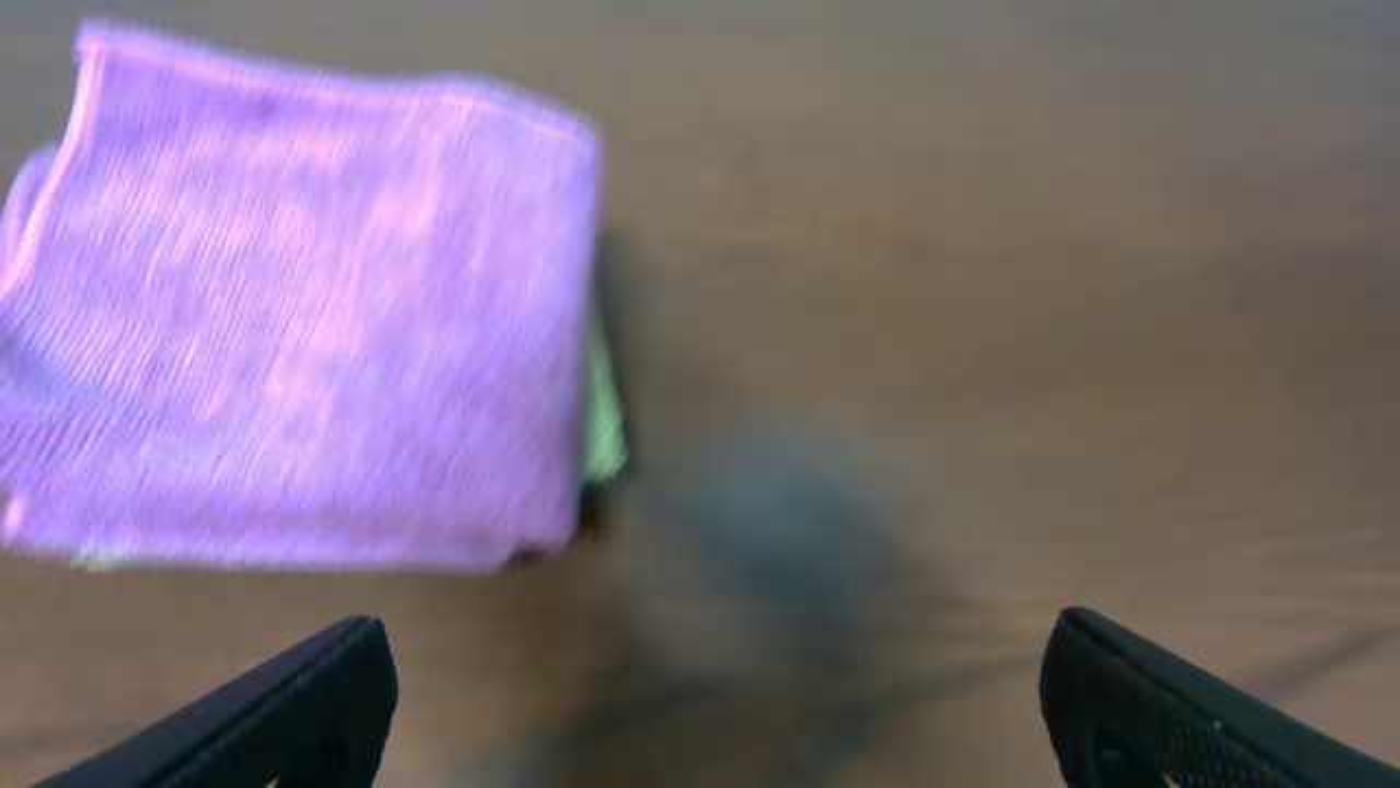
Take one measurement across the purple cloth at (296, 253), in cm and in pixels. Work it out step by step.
Actual size ≈ 14.1 cm
Opposite edges: (275, 567), (309, 69)
Apparent size = √((309 - 275)² + (567 - 69)²) = 499 px
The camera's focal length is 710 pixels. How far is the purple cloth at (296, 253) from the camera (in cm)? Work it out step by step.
Depth = focal length · actual size / apparent size = 710 · 14.1 / 499 = 20.1 cm
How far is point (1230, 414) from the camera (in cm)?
28.1
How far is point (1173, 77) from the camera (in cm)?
42.9
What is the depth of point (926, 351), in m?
0.294
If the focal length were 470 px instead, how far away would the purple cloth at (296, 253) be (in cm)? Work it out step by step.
Depth = focal length · actual size / apparent size = 470 · 14.1 / 499 = 13.3 cm
